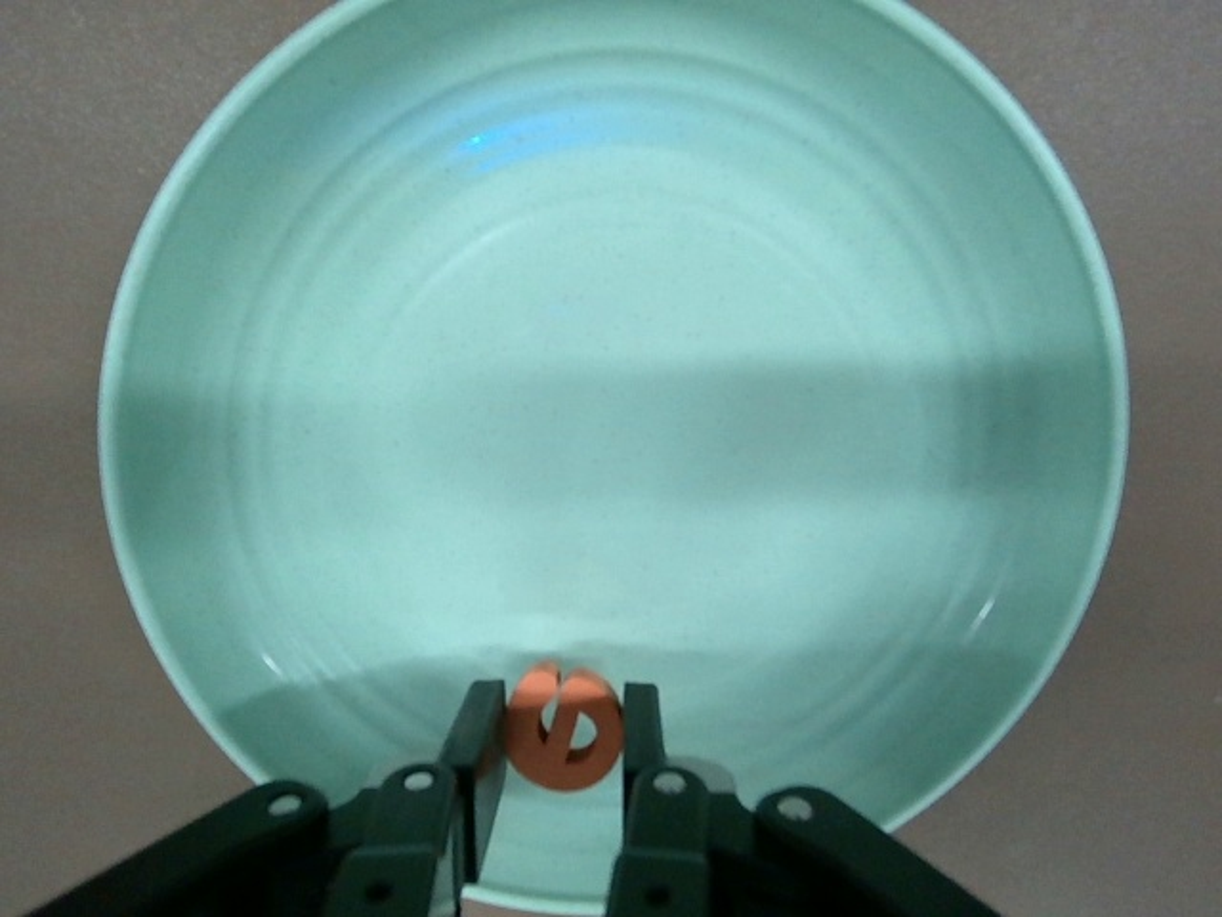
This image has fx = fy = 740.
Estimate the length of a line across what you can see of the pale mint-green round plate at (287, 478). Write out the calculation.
Physical size ≈ 19.2 cm
Edge pixels: (101, 371), (1127, 428)
Apparent size = sqrt((1127 - 101)^2 + (428 - 371)^2) = 1028 px
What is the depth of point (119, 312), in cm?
12.9
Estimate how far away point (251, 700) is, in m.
0.158
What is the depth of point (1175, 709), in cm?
19.0
